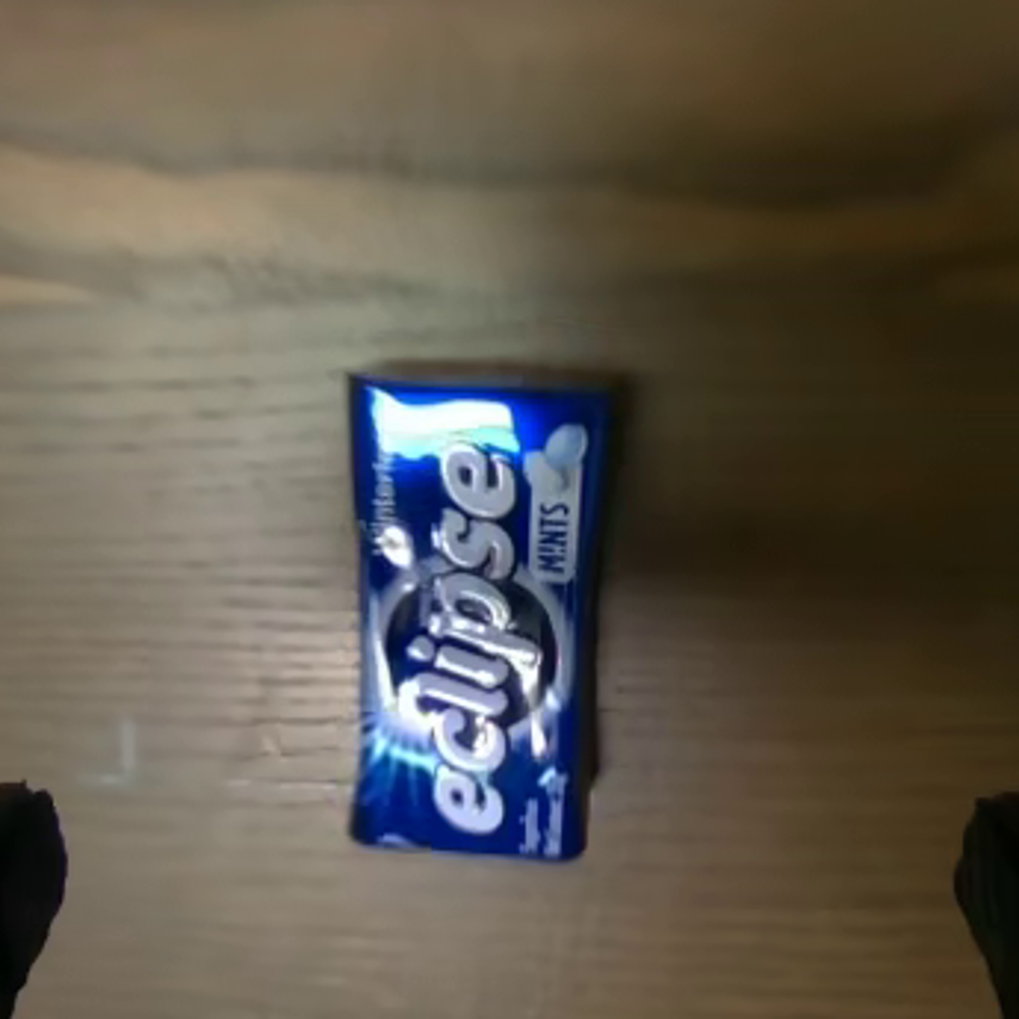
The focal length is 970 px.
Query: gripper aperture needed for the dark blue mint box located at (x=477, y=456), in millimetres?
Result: 35 mm
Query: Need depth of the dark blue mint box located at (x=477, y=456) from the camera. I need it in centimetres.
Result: 14.1 cm
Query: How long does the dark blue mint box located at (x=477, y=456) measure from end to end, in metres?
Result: 0.074 m
